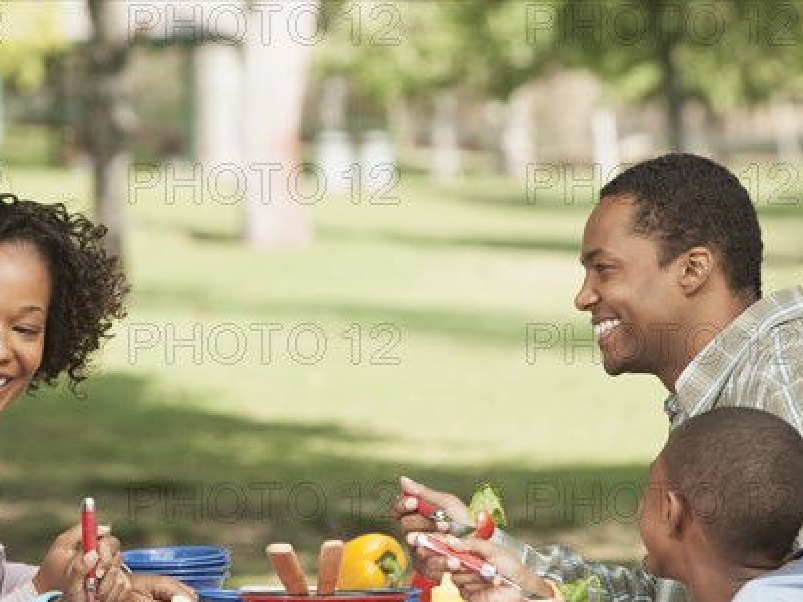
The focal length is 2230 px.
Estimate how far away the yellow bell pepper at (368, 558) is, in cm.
443.8
